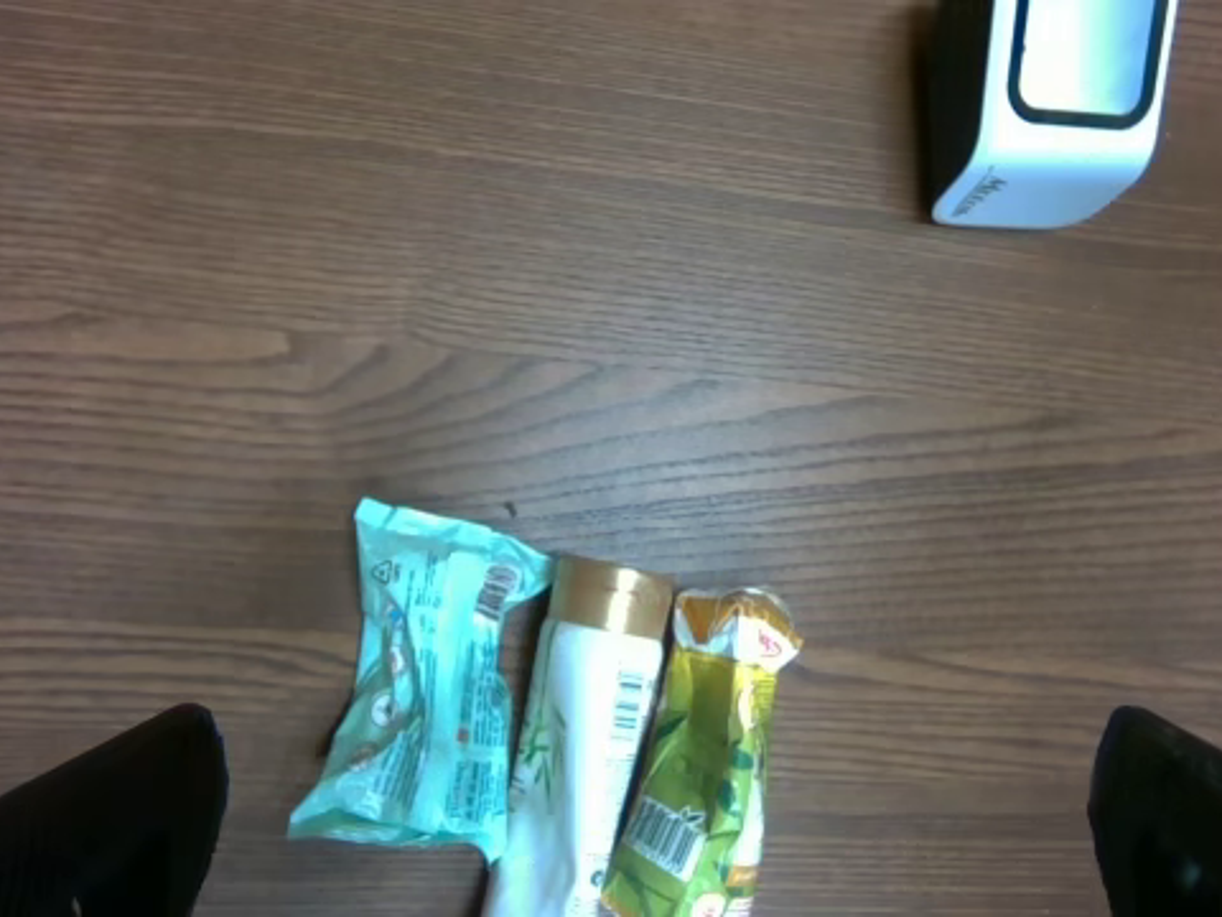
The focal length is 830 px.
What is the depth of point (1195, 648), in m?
0.413
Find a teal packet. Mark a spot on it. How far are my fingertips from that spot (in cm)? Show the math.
Where the fingertips would meet: pixel (637, 753), depth: about 9.5 cm
Teal packet: pixel (418, 762), depth: about 30.5 cm
Forward = object depth - fingertip depth = 30.5 - 9.5 = 21.0 cm
Right of the fingertips: about -8.3 cm
Down from the fingertips: about 7.8 cm
Distance = sqrt(forward^2 + right^2 + down^2) = sqrt(21.0^2 + (-8.3)^2 + 7.8^2) = 23.9 cm
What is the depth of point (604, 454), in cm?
36.5
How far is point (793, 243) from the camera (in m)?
0.393
